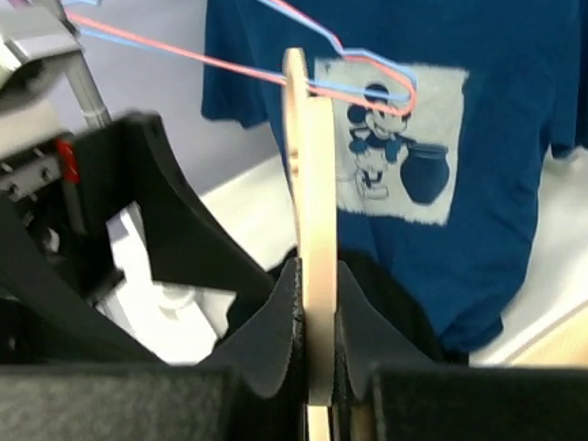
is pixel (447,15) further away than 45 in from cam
No

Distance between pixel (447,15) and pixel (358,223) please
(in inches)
9.9

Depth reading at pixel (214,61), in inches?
26.4

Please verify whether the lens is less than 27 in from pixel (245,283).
Yes

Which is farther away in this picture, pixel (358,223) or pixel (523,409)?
pixel (358,223)

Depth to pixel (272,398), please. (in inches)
2.6

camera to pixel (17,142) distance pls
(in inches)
9.1

